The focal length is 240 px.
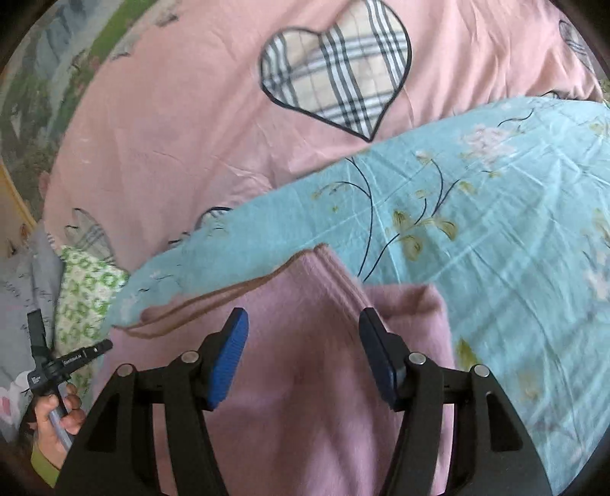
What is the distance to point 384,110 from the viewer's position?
262 mm

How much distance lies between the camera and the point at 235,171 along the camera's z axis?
322mm

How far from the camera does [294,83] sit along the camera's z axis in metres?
0.245

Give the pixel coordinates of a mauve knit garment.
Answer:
(305, 382)

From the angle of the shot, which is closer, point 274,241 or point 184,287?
point 274,241

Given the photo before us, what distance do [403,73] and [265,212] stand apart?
0.268 m

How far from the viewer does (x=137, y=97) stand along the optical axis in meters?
0.222

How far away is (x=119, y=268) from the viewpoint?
45.8cm

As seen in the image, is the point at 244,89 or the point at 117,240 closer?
the point at 244,89

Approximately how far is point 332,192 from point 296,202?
0.043m

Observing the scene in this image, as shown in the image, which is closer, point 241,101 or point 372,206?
point 372,206

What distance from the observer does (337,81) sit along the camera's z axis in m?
0.243

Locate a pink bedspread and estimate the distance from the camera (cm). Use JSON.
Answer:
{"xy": [172, 126], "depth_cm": 26.1}

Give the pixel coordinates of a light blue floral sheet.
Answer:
(476,214)

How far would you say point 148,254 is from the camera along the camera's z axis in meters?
0.423

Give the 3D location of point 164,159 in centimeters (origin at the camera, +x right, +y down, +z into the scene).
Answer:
(-20.9, -13.9, 29.2)

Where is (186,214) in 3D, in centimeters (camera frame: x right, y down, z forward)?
(-19.9, -6.4, 36.3)

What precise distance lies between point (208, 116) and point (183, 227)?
20.4 centimetres

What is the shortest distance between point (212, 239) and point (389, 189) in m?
0.226

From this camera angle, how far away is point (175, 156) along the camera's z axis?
29.2 centimetres
